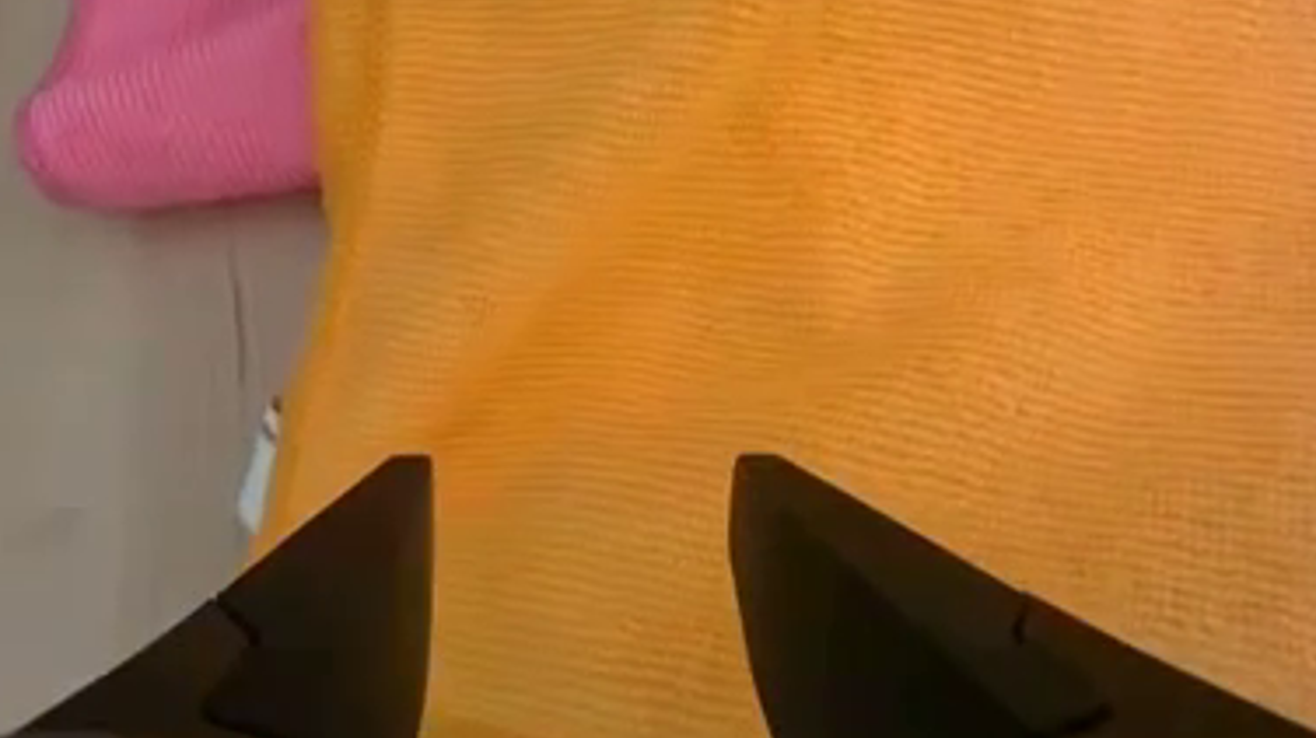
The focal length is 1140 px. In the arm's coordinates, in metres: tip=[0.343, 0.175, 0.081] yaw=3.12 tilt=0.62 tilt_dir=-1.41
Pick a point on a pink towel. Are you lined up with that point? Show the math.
Pink towel: pixel (169, 110)
Where the gripper would land if lowered straight down: (617, 535)
Error right in the image ≈ -0.081 m
Error up in the image ≈ 0.078 m
Image right, in the arm's axes = (cos(yaw), sin(yaw)) = (cos(3.12), sin(3.12)) = (-1.000, 0.022)
Image up, in the arm's axes = (-sin(yaw), cos(yaw)) = (-0.022, -1.000)
Move = error right * image right + error up * image up = -0.081 * (-1.000, 0.022) + 0.078 * (-0.022, -1.000) = (0.079, -0.080) m
New position = tip + move = (0.343, 0.175) + (0.079, -0.080) = (0.422, 0.095) m
Distance to move = sqrt(0.079^2 + (-0.080)^2) = 0.112 m
Lined up (within 0.02 m)? 0.112 >= 0.02, so no
